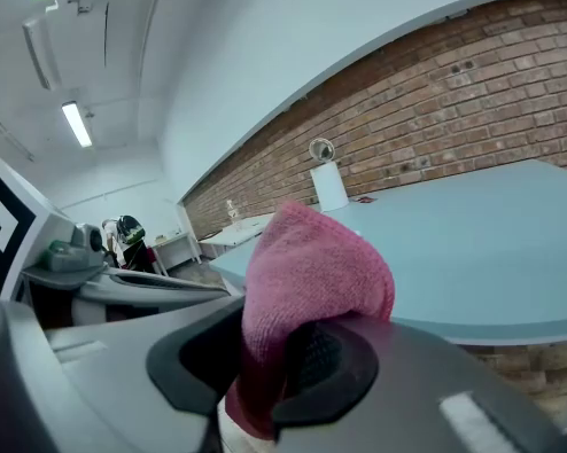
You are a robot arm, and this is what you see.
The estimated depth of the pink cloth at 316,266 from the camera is 3.2 inches.
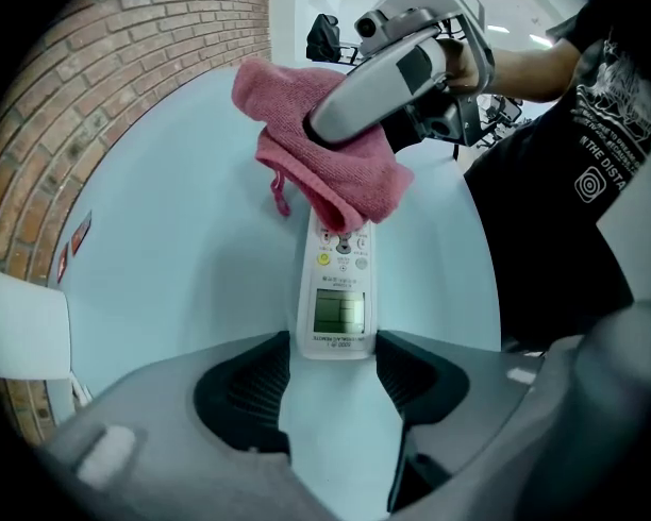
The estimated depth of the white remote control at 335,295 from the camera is 3.8 inches.
